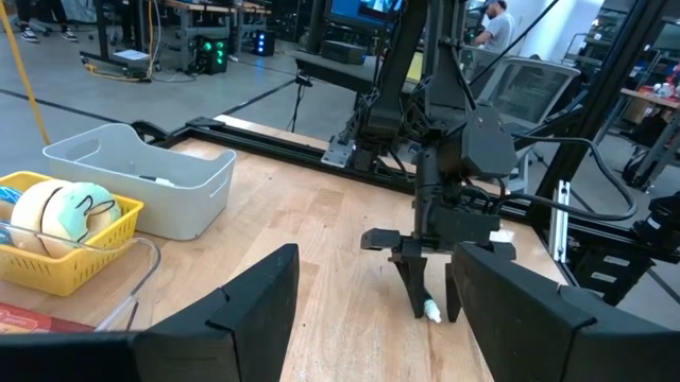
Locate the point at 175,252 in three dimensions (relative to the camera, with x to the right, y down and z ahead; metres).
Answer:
(-0.203, 0.070, 0.416)

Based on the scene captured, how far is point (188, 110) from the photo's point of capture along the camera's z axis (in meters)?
3.219

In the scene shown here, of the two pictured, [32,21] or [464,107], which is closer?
[464,107]

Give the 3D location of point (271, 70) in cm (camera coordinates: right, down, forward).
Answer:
(-106.7, -185.4, 513.2)

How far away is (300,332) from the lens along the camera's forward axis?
13.81 inches

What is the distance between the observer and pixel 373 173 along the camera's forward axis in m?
0.701

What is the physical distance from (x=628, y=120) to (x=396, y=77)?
5216 mm

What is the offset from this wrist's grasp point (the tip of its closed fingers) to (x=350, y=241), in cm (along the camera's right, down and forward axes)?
(0.1, 5.0, 39.8)

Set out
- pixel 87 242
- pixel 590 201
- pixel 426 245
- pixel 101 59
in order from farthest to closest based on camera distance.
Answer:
1. pixel 101 59
2. pixel 590 201
3. pixel 426 245
4. pixel 87 242

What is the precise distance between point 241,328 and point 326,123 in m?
3.411

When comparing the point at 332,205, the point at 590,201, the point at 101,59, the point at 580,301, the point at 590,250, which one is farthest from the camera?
the point at 101,59

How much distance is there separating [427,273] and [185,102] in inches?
137.47

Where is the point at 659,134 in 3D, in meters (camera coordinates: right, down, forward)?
(3.386, -0.644, 3.642)

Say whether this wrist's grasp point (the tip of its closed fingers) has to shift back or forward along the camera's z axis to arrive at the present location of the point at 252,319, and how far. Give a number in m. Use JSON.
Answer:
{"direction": "back", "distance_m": 0.042}

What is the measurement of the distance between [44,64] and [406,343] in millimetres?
4736

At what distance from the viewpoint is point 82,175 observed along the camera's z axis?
15.34 inches

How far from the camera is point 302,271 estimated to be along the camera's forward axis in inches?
16.98

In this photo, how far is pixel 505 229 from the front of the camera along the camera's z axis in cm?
64.3

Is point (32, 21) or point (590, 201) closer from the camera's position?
point (590, 201)

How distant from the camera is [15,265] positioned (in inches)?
12.20

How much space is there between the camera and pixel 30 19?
13.127 ft

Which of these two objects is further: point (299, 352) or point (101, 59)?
point (101, 59)

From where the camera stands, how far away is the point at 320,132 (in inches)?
123.80

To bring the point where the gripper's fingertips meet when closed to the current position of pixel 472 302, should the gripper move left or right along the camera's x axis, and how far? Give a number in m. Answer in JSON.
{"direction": "right", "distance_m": 0.025}

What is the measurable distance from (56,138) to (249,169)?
2.477 metres

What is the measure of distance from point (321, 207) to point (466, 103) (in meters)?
0.278

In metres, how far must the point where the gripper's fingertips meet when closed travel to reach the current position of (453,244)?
0.299
